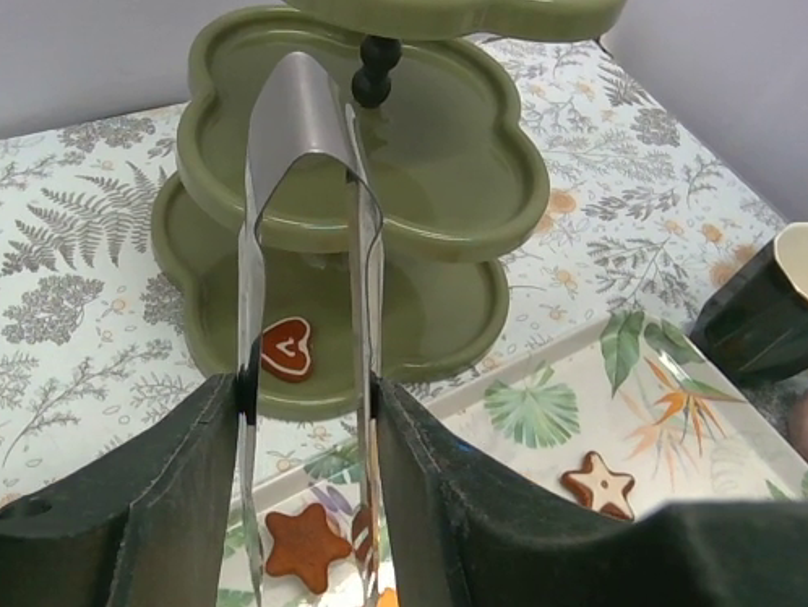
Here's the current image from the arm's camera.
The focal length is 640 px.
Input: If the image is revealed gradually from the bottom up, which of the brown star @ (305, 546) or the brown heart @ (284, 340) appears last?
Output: the brown heart
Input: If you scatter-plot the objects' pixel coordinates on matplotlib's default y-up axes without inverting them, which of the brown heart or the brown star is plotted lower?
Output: the brown heart
